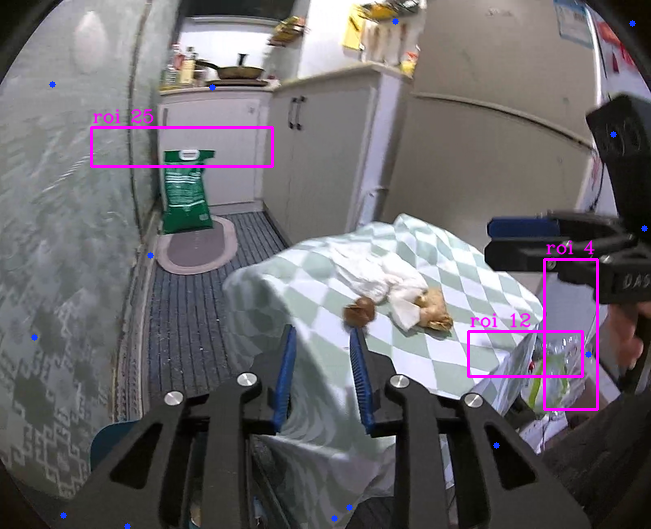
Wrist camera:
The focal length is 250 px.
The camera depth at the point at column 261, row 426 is sixty-four millimetres.
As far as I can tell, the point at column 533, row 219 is one hundred twenty-eight millimetres from the camera.
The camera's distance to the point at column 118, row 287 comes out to four hundred eighty-three millimetres.
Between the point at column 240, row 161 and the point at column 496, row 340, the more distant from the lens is the point at column 240, row 161.
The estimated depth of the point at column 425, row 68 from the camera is three hundred sixty-two millimetres.
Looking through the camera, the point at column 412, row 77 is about four hundred thirteen millimetres away.
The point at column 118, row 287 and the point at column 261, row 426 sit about six hundred fifty-eight millimetres from each other.
